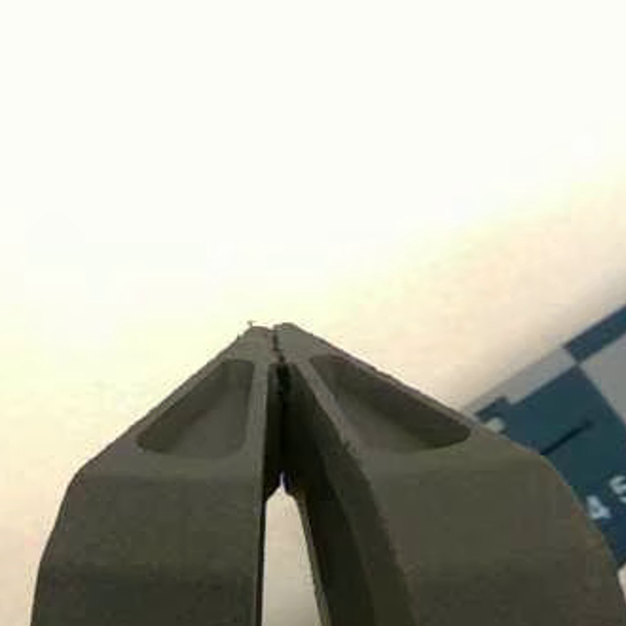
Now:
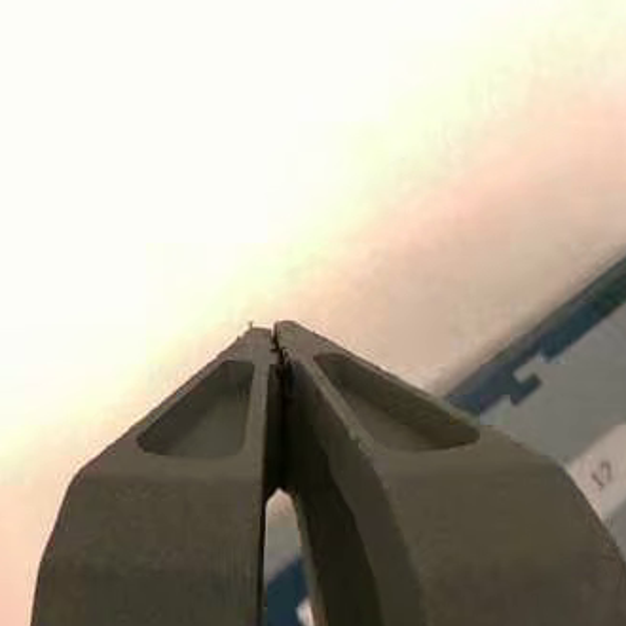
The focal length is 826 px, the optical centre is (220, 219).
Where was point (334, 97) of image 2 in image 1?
out of view
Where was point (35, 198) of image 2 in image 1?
[359, 209]
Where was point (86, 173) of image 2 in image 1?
[412, 205]
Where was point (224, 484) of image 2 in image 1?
on the gripper
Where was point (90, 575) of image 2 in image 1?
on the gripper
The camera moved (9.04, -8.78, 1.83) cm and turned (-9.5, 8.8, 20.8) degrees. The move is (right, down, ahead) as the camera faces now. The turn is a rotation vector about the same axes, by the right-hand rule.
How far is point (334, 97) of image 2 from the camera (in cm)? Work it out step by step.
Match in image 1: out of view, so can't triangulate
Depth ≈ 48.9 cm
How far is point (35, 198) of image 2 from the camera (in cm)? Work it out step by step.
Match in image 1: (359, 209)
Lens distortion: small
Corrected for the turn = (359, 209) rotated by (9.5, -8.8, -20.8) degrees = (197, 48)
Parallax in x = 197 - 35 = 162 px
Pixels from centre = 197 - 220 = -23 px
Depth = (focal length · move right - pixels from centre · move ahead) / parallax = (826 · 9.04 - (-23) · 1.83) / 162 = (7467.04 - (-42.09)) / 162 = 7509.13 / 162 = 46.4 cm
